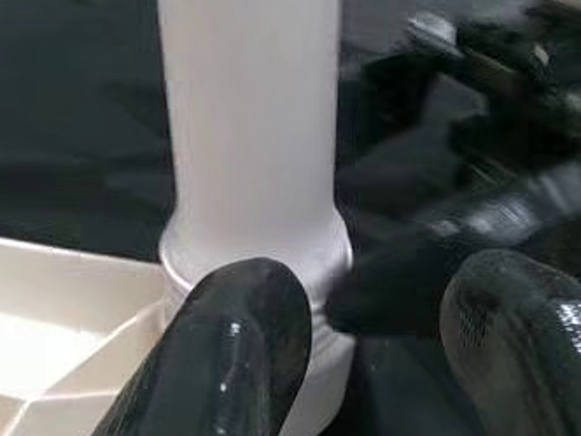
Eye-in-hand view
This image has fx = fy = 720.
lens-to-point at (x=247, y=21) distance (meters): 0.14
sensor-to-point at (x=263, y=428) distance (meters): 0.07
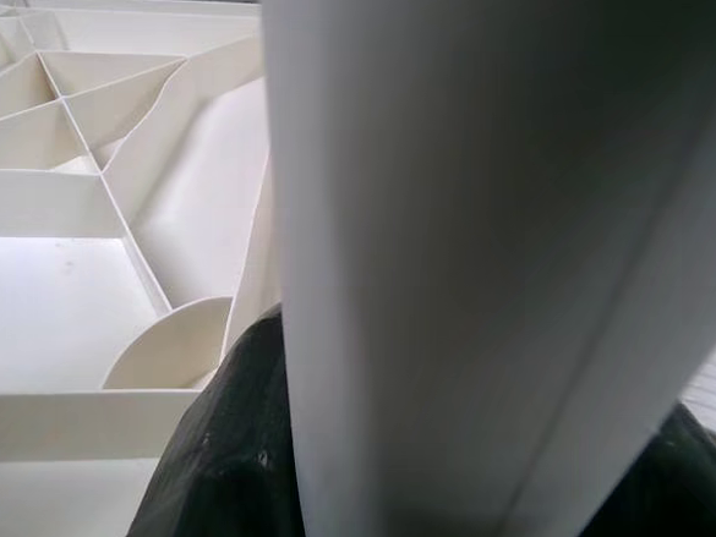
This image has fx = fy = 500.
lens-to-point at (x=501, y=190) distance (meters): 0.05
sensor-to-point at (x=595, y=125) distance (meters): 0.04
